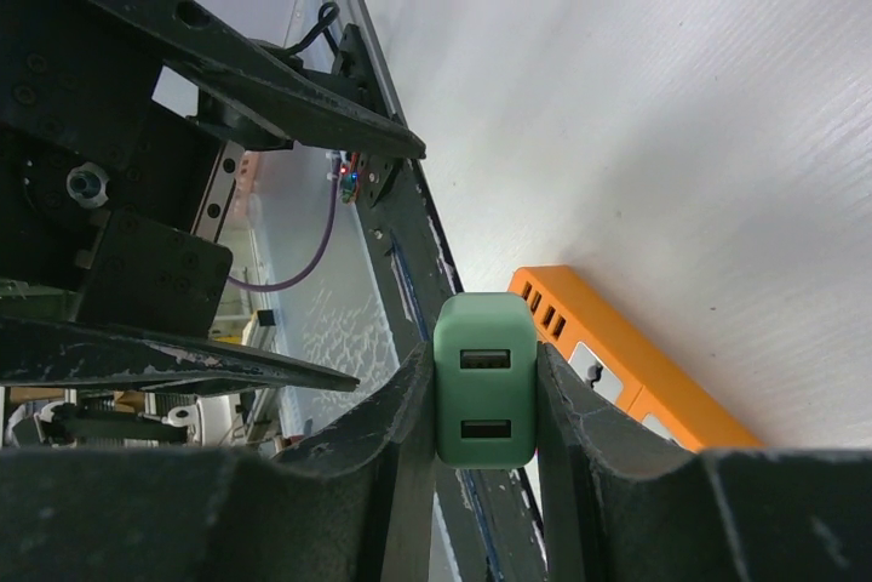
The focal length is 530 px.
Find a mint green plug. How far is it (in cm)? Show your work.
Position in the image: (486, 336)
Opposite edges: (485, 294), (485, 468)
Apparent size = 468 − 294 = 174 px
Real size ≈ 4.5 cm
Depth = focal length × real size ÷ apparent size = 530 × 4.5 ÷ 174 = 13.7 cm
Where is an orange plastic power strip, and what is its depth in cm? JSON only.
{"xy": [575, 318], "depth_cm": 25.8}
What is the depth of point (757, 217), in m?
0.213
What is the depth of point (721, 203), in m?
0.226
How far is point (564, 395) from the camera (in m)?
0.101
